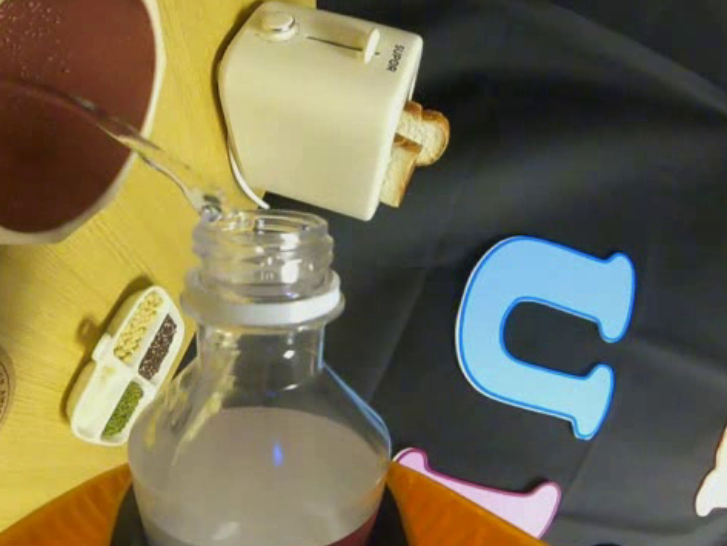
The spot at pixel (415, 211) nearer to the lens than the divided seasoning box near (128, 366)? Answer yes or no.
No
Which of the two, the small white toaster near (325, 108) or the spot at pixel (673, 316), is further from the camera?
The spot at pixel (673, 316)
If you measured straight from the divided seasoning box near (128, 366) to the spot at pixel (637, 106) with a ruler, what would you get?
104.5 centimetres
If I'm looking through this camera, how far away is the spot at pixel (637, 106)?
88.9 centimetres
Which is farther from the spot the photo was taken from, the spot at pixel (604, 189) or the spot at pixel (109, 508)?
The spot at pixel (604, 189)
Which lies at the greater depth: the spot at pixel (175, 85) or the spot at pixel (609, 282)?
The spot at pixel (609, 282)
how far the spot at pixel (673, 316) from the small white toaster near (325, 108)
74.6 centimetres
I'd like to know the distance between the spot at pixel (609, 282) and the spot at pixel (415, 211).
35.3 centimetres
